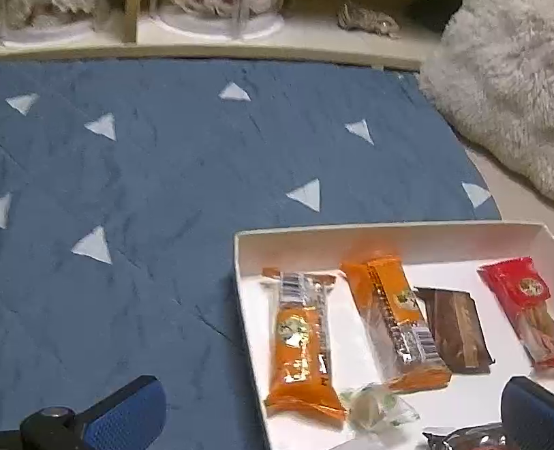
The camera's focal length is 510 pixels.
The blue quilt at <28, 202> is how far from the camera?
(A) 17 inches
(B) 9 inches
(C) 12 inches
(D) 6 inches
A
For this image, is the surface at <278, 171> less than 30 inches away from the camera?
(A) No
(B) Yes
B
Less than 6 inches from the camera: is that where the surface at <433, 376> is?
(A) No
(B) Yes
A
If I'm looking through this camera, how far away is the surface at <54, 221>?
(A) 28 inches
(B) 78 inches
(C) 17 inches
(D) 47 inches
C
